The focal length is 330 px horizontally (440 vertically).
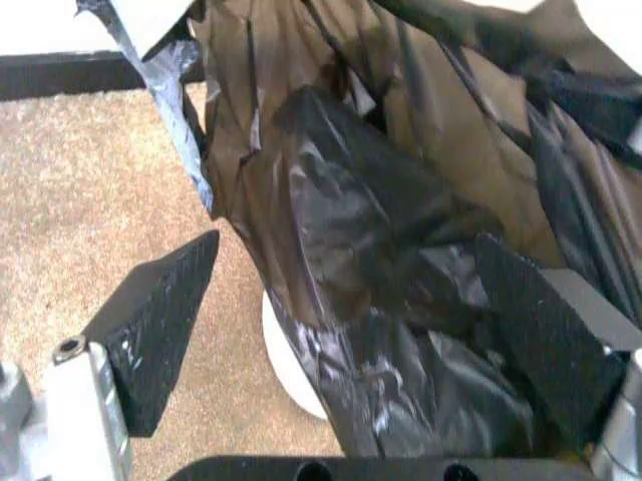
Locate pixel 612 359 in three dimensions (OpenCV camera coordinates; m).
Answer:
(0.064, 0.019, 0.071)

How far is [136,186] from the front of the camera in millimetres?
428

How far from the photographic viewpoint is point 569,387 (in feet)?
0.267

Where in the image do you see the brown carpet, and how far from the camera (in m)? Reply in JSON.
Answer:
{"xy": [90, 211], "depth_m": 0.400}

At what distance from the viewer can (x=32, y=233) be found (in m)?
0.372

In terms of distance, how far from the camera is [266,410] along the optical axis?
15.72 inches

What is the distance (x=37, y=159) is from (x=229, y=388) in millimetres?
319

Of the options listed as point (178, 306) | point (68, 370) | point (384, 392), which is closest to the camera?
point (68, 370)

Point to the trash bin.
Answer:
[286,366]

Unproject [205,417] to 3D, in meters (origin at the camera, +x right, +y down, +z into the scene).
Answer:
(-0.134, 0.152, 0.375)

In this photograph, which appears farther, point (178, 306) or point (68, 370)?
point (178, 306)

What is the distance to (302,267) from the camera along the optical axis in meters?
0.174

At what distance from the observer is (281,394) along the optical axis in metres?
0.411

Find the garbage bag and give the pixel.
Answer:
(402, 230)

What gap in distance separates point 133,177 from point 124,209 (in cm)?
3.7

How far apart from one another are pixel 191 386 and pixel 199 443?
4.8cm

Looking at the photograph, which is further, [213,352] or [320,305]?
[213,352]

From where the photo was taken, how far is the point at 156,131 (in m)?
0.459

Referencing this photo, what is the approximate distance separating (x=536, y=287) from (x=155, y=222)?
0.434m

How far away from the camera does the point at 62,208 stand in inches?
15.35
